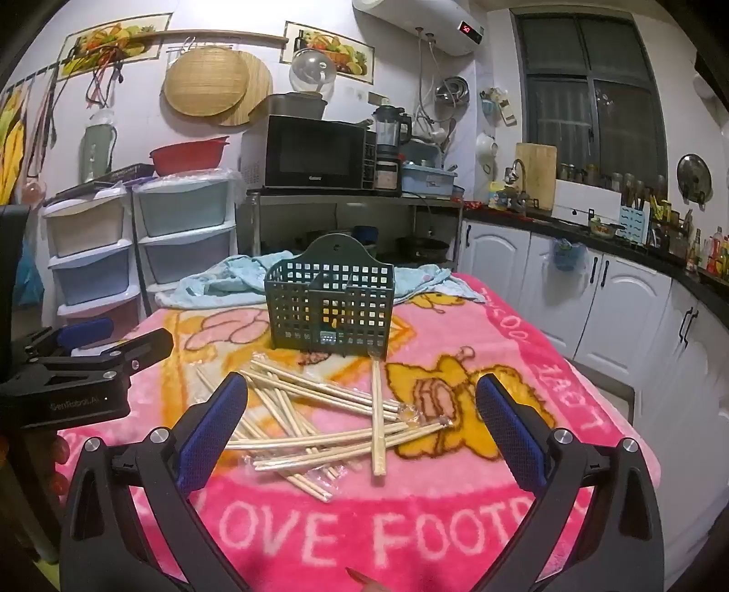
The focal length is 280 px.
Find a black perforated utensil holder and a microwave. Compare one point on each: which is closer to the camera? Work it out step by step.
Black perforated utensil holder: at (330, 297), depth: about 36.9 cm
Microwave: at (287, 153), depth: about 82.3 cm
Depths: 36.9 < 82.3
Closer to the camera: black perforated utensil holder
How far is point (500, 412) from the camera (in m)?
0.087
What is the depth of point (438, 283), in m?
0.714
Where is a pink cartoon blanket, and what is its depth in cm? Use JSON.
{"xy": [449, 504], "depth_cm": 18.1}
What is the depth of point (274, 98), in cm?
74.4
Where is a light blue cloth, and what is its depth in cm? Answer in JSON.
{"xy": [233, 282], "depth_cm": 58.2}
